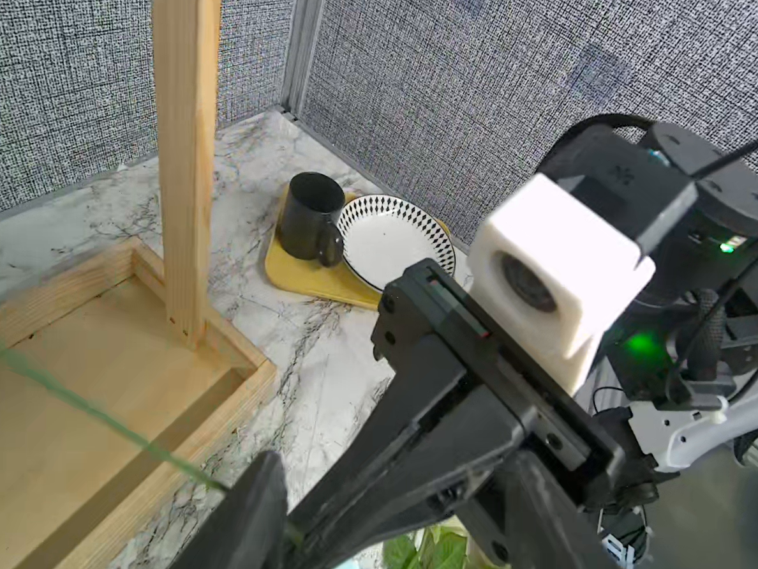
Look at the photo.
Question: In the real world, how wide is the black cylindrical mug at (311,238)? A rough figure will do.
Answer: ~8 cm

